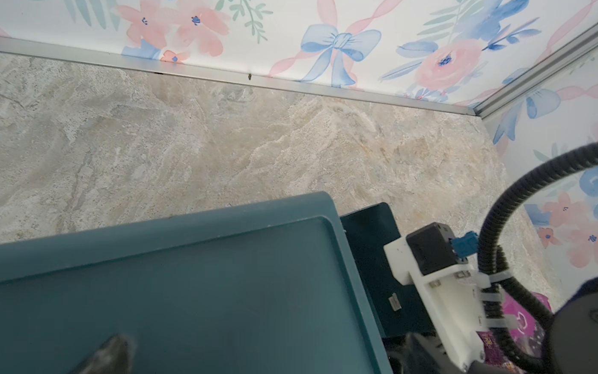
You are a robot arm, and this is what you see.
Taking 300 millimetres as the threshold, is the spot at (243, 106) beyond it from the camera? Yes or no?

Yes.

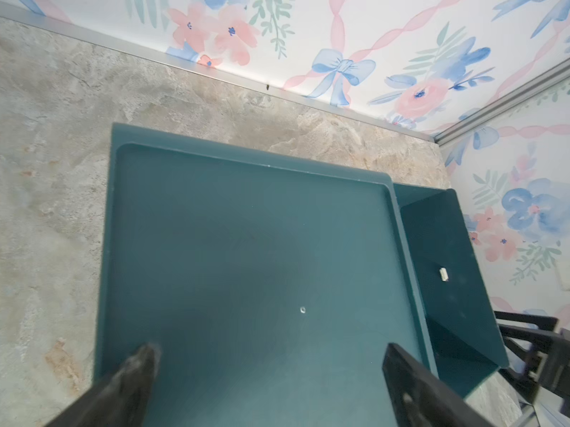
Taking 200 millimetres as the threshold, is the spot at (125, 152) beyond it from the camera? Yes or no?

No.

